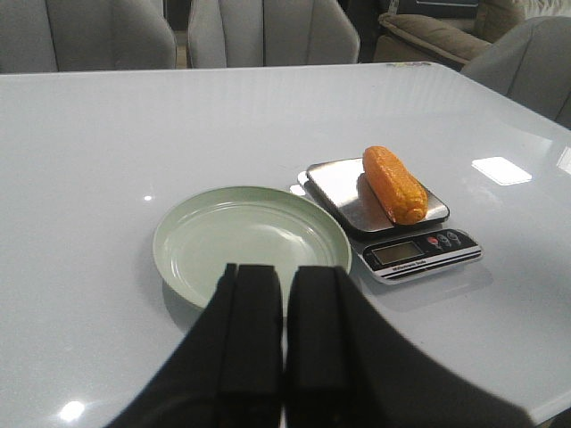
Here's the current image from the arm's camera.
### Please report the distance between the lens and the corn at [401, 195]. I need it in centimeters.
46.2 cm

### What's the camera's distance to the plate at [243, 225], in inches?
19.4 in

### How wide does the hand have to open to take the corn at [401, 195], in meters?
0.044 m

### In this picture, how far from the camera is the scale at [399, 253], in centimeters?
46.0 cm

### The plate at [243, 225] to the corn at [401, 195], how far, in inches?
6.9 in

